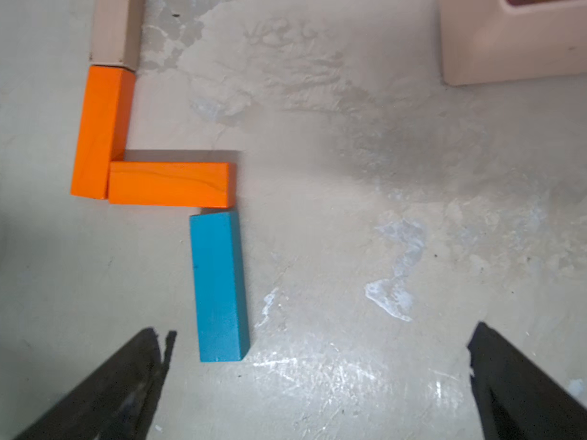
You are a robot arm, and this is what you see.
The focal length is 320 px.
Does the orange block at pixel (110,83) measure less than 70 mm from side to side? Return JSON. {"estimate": true}
